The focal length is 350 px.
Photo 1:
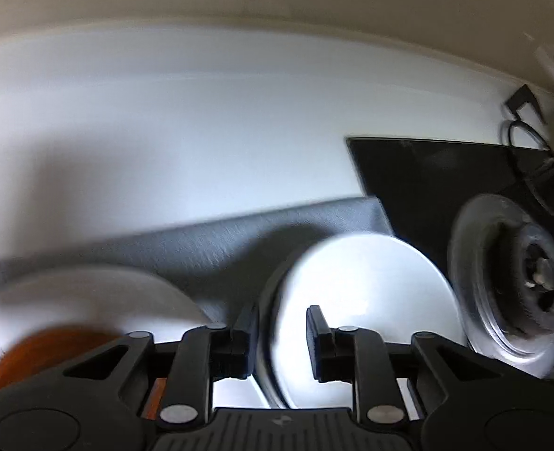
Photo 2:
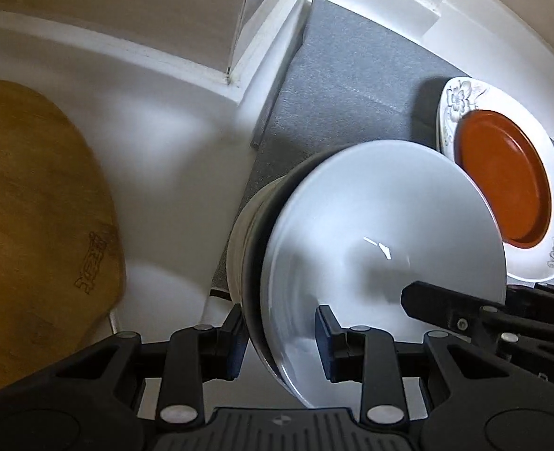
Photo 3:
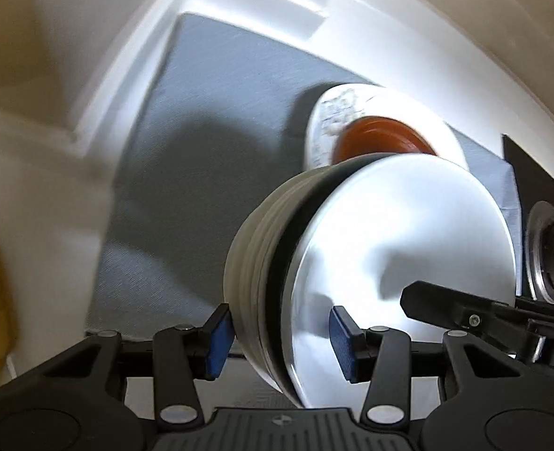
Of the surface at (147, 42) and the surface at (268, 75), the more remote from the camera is the surface at (268, 75).
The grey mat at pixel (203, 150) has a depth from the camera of 28.1 cm.
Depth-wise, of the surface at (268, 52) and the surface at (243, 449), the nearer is the surface at (243, 449).
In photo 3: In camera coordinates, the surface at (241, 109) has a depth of 30.0 cm.
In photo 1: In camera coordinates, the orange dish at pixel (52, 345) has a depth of 15.1 cm.
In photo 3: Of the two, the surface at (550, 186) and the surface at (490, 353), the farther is the surface at (550, 186).
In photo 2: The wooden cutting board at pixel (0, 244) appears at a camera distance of 20.2 cm.
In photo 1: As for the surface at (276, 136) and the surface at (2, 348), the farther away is the surface at (276, 136).
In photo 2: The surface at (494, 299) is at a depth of 14.4 cm.
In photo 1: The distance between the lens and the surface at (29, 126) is 22.2 cm.
